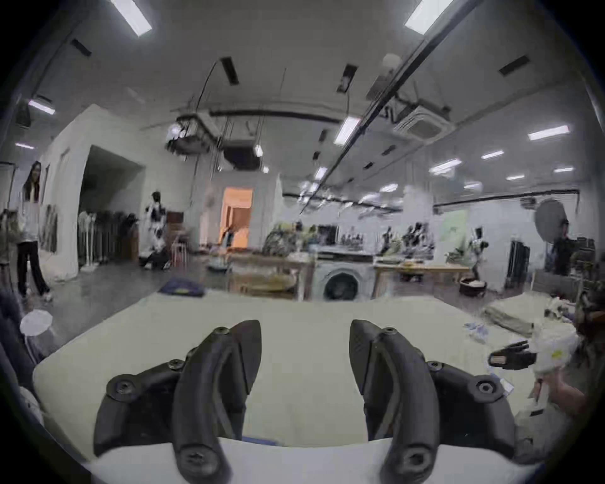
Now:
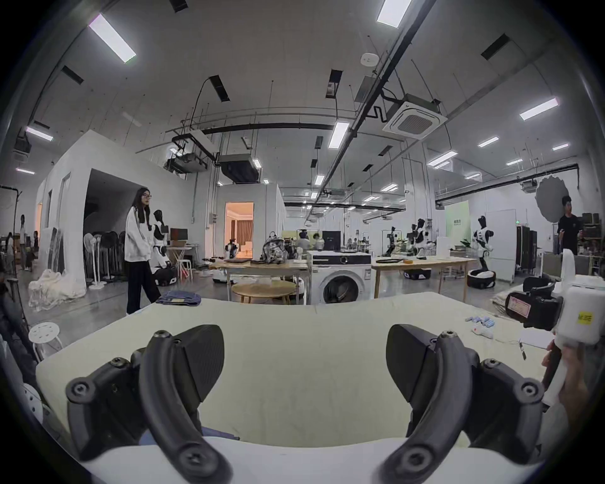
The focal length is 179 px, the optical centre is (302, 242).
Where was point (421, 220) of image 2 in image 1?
[418, 224]
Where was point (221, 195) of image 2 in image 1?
[220, 180]
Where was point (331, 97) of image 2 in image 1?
[341, 92]
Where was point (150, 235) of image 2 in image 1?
[147, 217]
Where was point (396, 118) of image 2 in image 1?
[407, 121]
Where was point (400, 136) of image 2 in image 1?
[407, 139]
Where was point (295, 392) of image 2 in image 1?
[322, 390]
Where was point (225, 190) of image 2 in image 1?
[225, 176]
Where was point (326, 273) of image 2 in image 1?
[329, 269]
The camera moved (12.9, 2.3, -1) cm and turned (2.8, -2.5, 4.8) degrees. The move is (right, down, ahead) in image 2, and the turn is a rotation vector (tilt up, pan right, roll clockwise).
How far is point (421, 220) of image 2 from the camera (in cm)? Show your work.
Match in image 1: (418, 224)
Lens distortion: too large to triangulate
Depth by eye ≈ 400.6 cm
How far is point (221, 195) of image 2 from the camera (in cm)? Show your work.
Match in image 1: (220, 180)
Lens distortion: too large to triangulate
Depth by eye ≈ 631.9 cm
